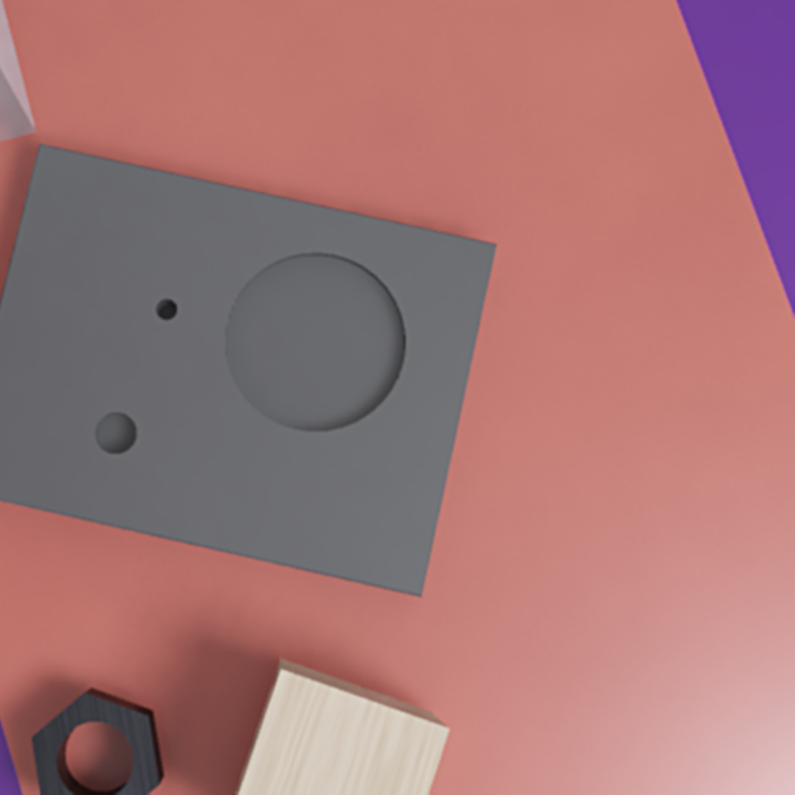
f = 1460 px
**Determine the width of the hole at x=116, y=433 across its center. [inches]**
0.4 inches

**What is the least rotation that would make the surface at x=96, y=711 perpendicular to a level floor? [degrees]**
90 deg

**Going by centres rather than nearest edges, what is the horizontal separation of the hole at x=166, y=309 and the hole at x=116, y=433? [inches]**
1.2 inches

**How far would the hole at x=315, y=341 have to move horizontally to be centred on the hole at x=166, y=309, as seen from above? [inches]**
1.3 inches

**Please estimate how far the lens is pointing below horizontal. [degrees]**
82 deg

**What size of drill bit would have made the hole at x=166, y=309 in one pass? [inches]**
0.2 inches

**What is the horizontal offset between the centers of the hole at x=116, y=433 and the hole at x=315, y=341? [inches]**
1.9 inches

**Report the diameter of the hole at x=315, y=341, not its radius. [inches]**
1.6 inches

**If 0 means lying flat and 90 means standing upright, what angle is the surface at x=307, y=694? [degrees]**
0 deg

